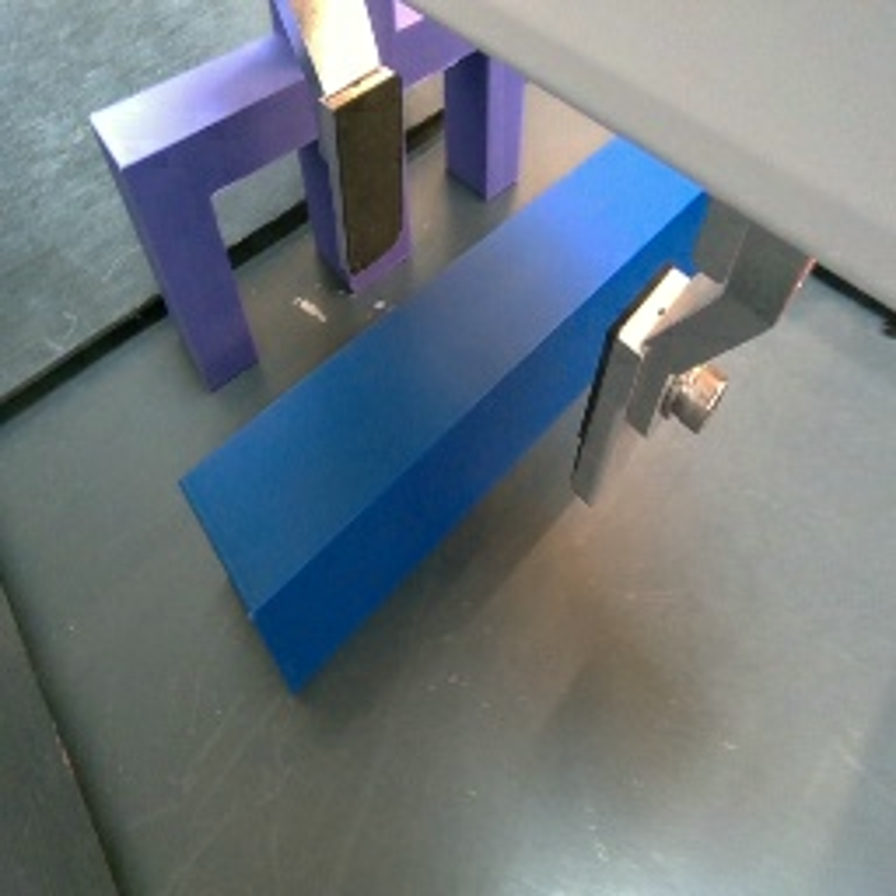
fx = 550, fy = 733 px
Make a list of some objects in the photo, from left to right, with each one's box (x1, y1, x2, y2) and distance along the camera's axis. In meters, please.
1. purple block: [91, 0, 522, 388], 0.154 m
2. blue rectangular block: [182, 140, 704, 690], 0.130 m

